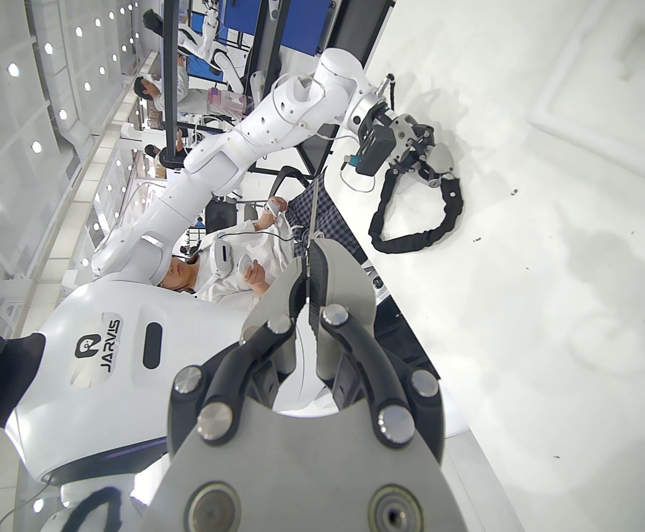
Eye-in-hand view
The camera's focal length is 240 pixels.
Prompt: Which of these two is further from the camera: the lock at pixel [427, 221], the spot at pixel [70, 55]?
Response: Looks like the spot at pixel [70, 55].

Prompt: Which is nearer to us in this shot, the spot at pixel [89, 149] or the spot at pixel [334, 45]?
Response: The spot at pixel [334, 45] is nearer.

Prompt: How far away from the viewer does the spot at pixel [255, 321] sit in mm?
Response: The spot at pixel [255, 321] sits about 89 millimetres away.

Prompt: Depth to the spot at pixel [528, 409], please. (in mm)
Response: 305 millimetres, roughly.

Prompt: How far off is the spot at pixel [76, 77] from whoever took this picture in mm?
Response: That's 3868 millimetres.

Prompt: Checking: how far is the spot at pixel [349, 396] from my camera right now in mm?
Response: I'd estimate 76 millimetres.

